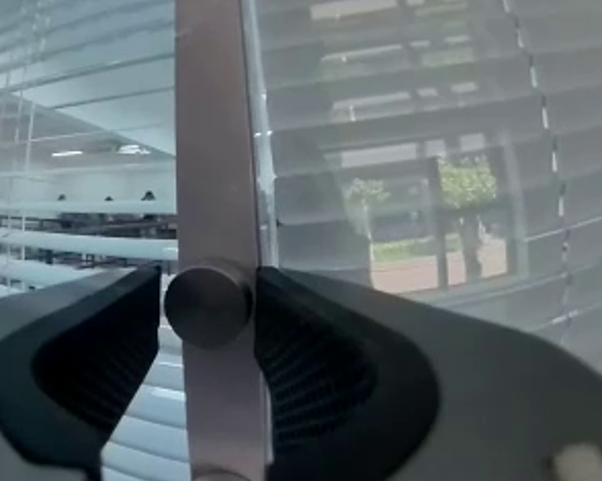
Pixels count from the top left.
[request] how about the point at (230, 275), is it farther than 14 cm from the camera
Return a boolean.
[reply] false
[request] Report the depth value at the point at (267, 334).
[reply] approximately 10.6 cm
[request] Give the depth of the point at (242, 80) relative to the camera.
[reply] approximately 10.1 cm
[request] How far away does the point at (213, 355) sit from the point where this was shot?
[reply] approximately 11.9 cm
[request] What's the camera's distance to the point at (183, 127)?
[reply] approximately 10.2 cm
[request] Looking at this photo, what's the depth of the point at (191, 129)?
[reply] approximately 10.3 cm
